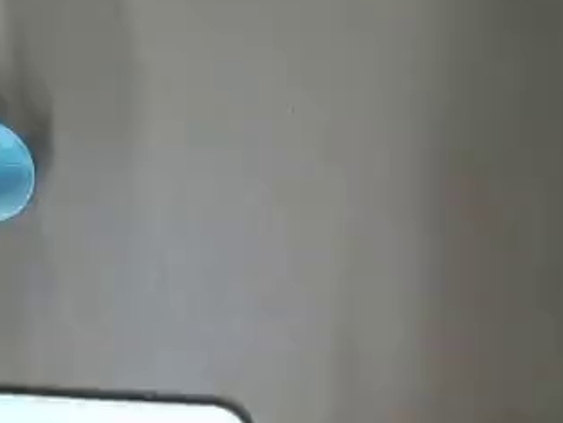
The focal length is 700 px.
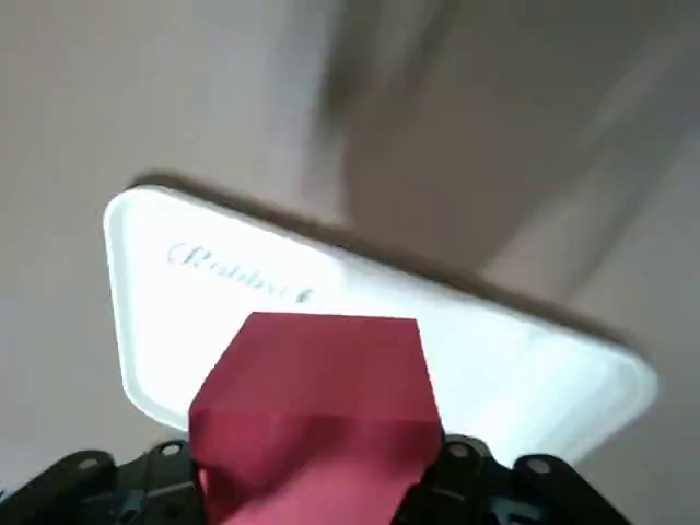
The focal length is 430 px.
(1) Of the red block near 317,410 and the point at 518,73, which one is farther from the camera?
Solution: the point at 518,73
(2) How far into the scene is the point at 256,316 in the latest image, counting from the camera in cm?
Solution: 15.5 cm
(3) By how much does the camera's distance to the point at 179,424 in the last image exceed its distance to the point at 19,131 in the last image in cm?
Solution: 13.0 cm
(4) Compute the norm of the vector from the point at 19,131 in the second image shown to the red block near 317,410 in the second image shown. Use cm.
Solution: 20.6 cm
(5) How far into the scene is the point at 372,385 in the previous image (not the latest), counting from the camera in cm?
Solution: 59.4 cm
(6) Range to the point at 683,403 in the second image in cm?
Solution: 23.1 cm
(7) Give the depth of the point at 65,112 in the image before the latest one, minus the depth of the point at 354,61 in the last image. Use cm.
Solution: 43.1 cm
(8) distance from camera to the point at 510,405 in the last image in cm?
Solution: 25.5 cm
